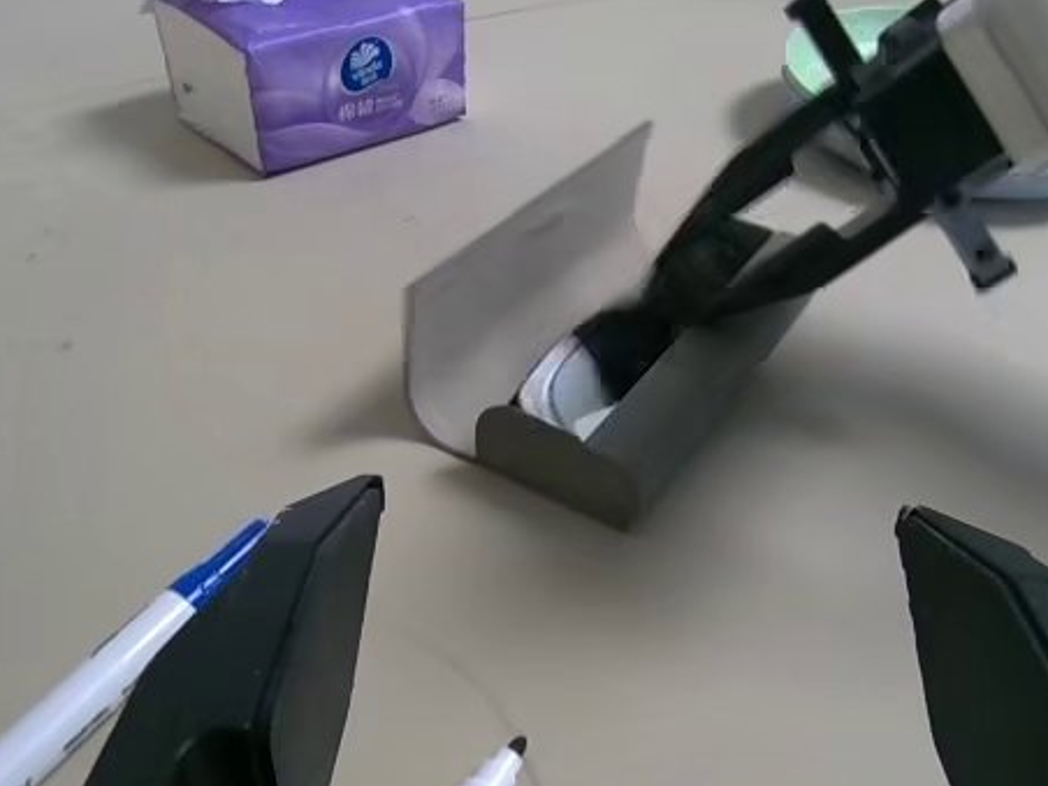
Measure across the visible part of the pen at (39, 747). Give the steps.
Physical size: about 1.4 cm
Opposite edges: (16, 722), (57, 766)
Size in the image = sqrt((57 - 16)^2 + (766 - 722)^2) = 60 px
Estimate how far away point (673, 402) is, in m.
0.288
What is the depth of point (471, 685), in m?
0.238
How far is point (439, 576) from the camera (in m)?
0.264
